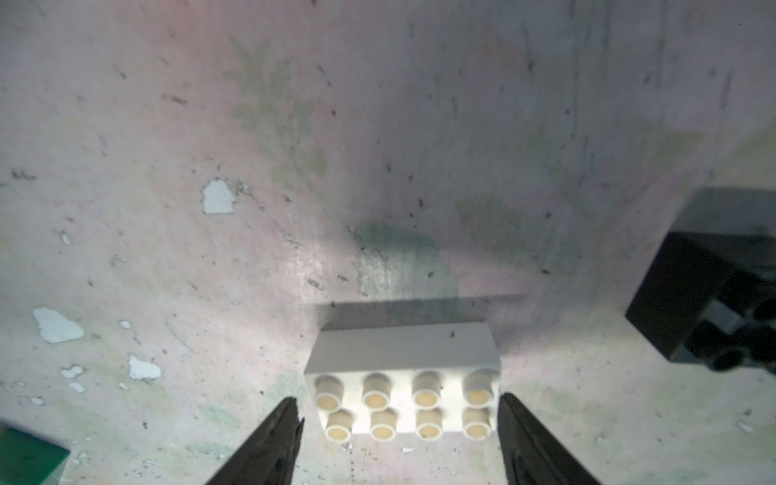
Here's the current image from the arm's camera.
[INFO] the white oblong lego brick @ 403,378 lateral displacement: 0.003 metres right
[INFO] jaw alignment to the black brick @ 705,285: 0.084 metres right / 0.047 metres up
